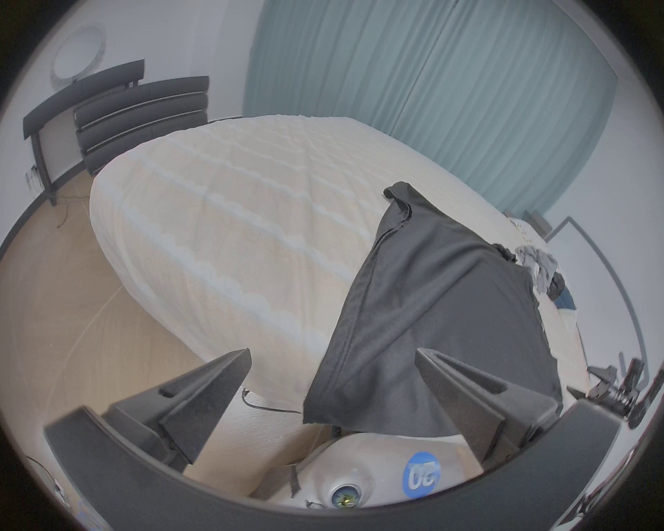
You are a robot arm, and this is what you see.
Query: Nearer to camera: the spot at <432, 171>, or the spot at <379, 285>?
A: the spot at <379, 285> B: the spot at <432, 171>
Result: A
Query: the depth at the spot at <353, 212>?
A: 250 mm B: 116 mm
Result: A
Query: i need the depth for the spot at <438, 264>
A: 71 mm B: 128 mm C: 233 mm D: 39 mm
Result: C
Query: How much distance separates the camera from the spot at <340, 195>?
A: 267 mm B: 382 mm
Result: A
